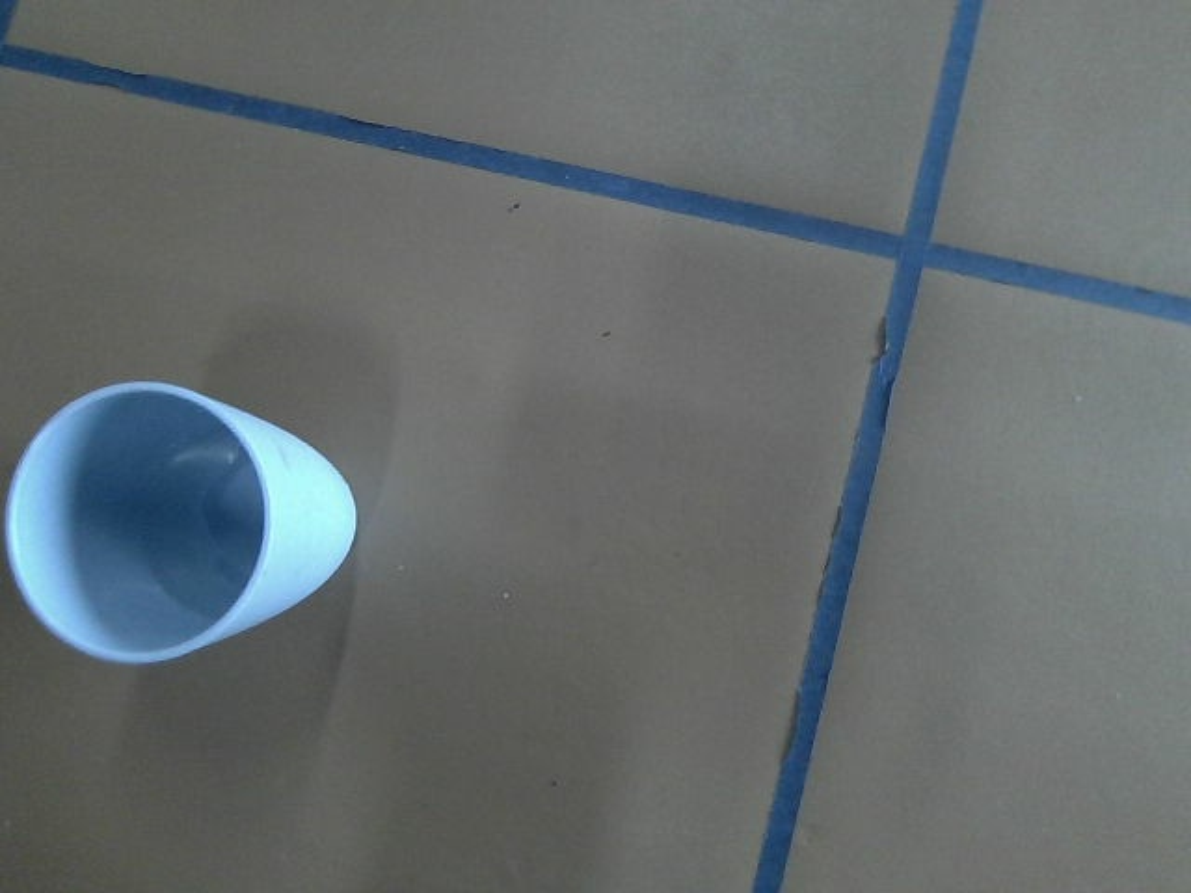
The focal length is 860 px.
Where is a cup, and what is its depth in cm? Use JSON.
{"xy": [172, 519], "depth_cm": 31.4}
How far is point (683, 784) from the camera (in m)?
0.33
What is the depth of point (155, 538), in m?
0.30
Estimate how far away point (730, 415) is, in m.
0.34
